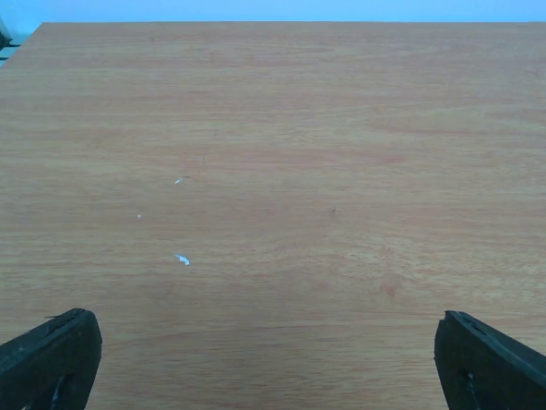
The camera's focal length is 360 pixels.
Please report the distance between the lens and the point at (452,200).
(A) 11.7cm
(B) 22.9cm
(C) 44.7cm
(B) 22.9cm
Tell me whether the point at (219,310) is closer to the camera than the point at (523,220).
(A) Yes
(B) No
(A) Yes
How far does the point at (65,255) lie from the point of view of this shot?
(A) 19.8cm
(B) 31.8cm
(A) 19.8cm
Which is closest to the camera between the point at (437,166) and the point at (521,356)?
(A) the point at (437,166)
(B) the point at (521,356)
(B) the point at (521,356)
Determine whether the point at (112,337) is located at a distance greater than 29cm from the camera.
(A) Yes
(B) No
(B) No
